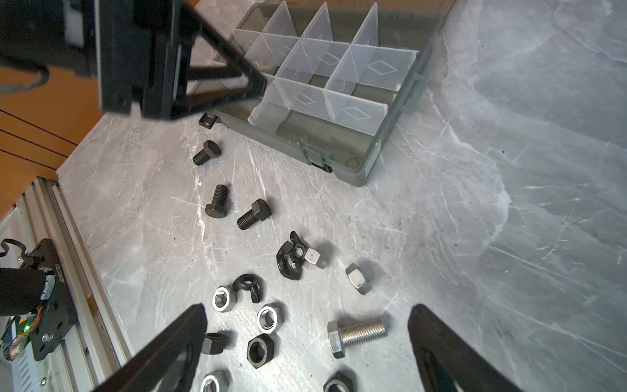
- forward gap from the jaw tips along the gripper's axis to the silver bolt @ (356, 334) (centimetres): 5.5
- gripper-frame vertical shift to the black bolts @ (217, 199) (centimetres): down: 5.5
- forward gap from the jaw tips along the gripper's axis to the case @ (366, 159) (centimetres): 13.7
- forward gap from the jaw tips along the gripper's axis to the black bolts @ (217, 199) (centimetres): 19.4
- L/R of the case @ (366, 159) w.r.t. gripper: right
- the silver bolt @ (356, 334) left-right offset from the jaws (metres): right: 0.045
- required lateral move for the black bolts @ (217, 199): left
